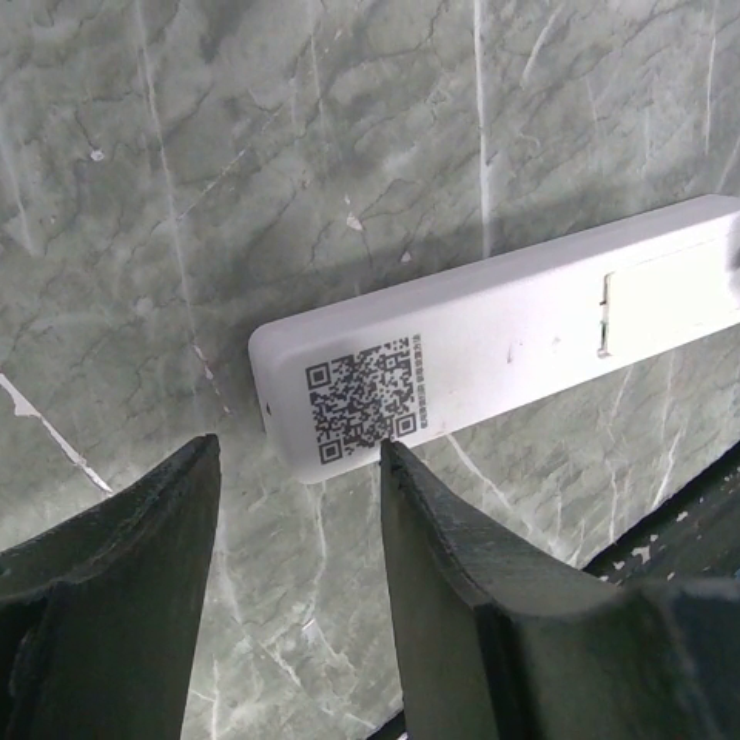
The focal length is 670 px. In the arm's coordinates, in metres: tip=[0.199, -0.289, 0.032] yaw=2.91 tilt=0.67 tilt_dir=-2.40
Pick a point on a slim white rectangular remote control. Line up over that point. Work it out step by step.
Slim white rectangular remote control: pixel (433, 353)
Where the gripper would land: (294, 447)
Offset right in the picture ~ 0.033 m
Offset up in the picture ~ 0.019 m
Picture right, in the arm's axes = (cos(yaw), sin(yaw)) = (cos(2.91), sin(2.91)) = (-0.973, 0.230)
Picture up, in the arm's axes = (-sin(yaw), cos(yaw)) = (-0.230, -0.973)
Move = offset right * picture right + offset up * picture up = 0.033 * (-0.973, 0.230) + 0.019 * (-0.230, -0.973) = (-0.036, -0.011) m
Target = tip + move = (0.199, -0.289) + (-0.036, -0.011) = (0.163, -0.300) m
Distance to move = sqrt((-0.036)**2 + (-0.011)**2) = 0.038 m
Already lined up (within 0.02 m)? 0.038 >= 0.02, so no
